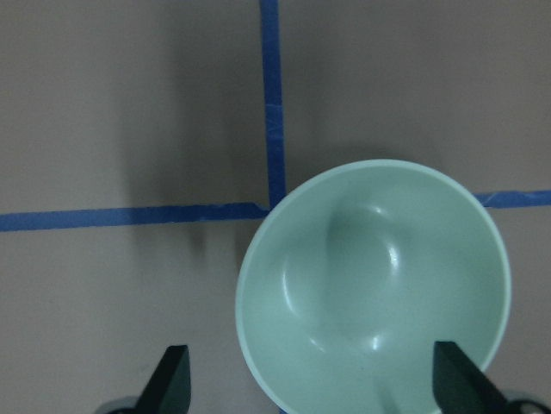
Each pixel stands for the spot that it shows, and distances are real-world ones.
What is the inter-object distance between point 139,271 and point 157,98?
96 millimetres

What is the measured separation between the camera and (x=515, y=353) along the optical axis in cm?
26.5

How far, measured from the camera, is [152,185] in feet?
0.726

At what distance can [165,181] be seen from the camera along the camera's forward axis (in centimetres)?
22.2

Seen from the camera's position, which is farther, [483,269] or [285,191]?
[285,191]

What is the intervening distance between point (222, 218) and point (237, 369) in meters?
0.093

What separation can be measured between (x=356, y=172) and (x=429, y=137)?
7.7 centimetres

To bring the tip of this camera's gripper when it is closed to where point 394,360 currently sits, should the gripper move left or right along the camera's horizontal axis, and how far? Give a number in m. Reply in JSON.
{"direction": "right", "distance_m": 0.053}

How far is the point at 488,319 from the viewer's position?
20.1 centimetres

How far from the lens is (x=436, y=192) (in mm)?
193

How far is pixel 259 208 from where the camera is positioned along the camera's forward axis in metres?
0.230

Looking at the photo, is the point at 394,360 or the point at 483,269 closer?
the point at 483,269

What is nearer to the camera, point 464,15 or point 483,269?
point 483,269

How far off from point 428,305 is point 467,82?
0.132 meters

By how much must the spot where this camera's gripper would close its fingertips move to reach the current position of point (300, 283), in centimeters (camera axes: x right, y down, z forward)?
(0.1, -1.4, 7.0)

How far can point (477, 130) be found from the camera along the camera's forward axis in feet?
0.785

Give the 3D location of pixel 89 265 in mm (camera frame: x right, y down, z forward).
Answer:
(-106, 32, 223)

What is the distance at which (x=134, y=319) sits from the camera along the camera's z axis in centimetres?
23.1

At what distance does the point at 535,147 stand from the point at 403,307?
0.129 meters

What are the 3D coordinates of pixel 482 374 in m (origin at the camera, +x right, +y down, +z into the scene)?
(0.061, 0.050, 0.119)

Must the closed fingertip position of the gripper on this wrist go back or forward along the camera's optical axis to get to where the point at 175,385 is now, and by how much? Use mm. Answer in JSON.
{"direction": "back", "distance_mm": 35}

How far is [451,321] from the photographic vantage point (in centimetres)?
21.7

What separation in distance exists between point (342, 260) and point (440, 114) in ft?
0.339

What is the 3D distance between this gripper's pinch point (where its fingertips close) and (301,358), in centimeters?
6.4

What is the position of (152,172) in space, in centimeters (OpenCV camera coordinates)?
(-6.9, -2.0, 22.1)
